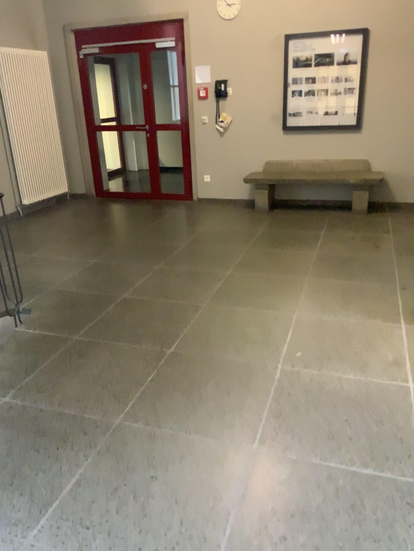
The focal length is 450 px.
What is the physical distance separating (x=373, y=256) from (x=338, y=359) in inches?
73.6

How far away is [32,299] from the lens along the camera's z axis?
143 inches

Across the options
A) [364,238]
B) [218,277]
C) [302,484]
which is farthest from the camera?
[364,238]

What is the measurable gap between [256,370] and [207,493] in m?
0.90

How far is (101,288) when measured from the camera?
3.79m

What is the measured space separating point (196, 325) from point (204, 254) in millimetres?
1429

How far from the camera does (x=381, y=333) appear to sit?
2928 millimetres

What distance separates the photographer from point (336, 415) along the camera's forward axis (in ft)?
7.28

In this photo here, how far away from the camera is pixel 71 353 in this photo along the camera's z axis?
9.43 feet

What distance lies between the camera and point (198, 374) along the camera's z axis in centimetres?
260

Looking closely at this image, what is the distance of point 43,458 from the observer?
2.04m

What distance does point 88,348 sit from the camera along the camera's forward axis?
115 inches

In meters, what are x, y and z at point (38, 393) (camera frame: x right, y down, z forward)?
(-0.92, 0.68, 2.49)

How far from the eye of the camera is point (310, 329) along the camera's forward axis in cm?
302

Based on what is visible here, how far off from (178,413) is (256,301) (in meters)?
1.35

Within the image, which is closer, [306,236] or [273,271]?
[273,271]

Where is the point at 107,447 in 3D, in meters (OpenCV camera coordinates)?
(-0.45, 0.82, 2.09)

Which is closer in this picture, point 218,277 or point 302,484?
point 302,484

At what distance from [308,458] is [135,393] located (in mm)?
966

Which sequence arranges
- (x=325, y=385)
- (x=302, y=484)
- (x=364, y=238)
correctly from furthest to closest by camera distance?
(x=364, y=238) > (x=325, y=385) > (x=302, y=484)

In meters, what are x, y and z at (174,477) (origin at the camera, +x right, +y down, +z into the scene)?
(-0.13, 0.87, 1.90)

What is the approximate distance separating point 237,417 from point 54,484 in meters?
0.87
